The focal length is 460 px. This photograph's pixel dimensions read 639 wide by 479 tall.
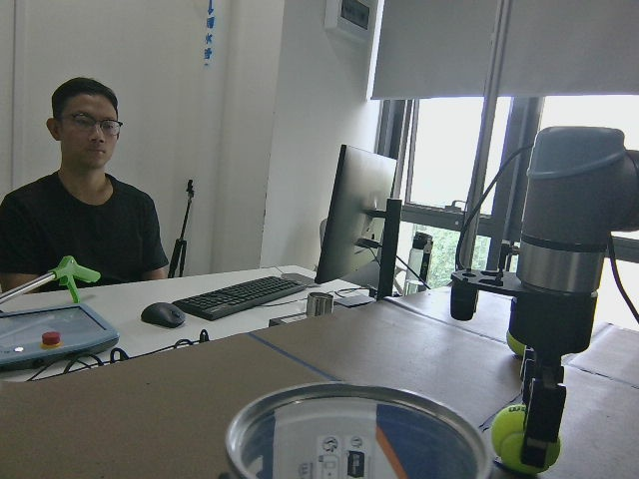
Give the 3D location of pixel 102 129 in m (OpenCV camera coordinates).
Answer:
(-0.602, -0.313, 1.284)

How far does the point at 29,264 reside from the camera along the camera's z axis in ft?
4.179

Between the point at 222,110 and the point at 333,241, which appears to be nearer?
the point at 333,241

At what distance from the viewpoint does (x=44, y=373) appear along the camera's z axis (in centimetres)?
78.0

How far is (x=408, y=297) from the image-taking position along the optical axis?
45.25 inches

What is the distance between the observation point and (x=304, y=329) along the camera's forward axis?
84.2 cm

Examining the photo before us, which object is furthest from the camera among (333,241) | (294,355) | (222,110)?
(222,110)

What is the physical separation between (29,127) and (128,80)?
0.556 meters

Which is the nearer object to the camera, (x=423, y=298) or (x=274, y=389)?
(x=274, y=389)

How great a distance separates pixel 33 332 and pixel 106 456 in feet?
1.829

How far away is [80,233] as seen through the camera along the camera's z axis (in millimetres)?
1353

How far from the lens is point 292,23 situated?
2359 millimetres

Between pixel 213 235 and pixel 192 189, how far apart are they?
32.3 cm

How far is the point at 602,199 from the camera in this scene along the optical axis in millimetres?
367

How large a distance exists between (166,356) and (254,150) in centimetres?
192.2

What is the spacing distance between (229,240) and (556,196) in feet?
7.718

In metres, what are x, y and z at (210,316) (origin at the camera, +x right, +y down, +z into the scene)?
(-0.267, 0.181, 1.128)

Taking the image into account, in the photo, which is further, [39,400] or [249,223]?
[249,223]

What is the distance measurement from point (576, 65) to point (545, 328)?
2.202m

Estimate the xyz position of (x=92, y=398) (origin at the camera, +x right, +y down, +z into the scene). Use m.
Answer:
(-0.263, 0.181, 0.535)

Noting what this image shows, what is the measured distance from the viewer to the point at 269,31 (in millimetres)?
2358

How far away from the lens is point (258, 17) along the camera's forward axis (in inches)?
94.29

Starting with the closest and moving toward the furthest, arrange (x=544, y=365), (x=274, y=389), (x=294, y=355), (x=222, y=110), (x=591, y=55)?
(x=544, y=365), (x=274, y=389), (x=294, y=355), (x=591, y=55), (x=222, y=110)
